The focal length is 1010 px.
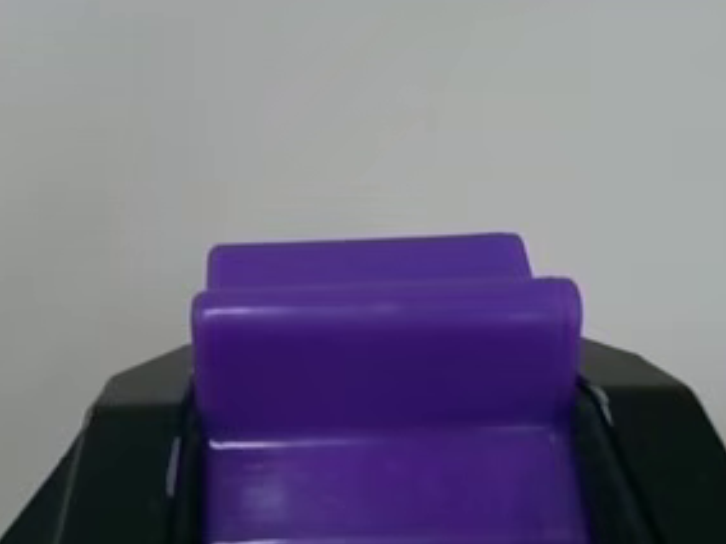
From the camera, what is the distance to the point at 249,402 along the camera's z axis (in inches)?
3.07

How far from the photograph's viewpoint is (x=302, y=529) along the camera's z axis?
7.3 centimetres

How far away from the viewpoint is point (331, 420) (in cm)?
7.9

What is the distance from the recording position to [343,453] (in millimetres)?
78

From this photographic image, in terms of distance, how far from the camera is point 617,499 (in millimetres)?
68

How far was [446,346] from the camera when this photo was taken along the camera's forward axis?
0.078 metres

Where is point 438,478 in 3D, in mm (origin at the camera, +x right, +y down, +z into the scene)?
(6, 16, 77)

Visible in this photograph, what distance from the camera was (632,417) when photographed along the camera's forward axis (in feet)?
0.239

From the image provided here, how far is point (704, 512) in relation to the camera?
6.6 centimetres

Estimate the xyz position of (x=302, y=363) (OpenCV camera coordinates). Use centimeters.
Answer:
(-0.5, 0.7, 7.7)

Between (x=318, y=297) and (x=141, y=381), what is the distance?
16mm

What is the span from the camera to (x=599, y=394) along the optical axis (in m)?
0.076

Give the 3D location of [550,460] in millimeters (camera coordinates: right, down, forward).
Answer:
(14, 15, 79)
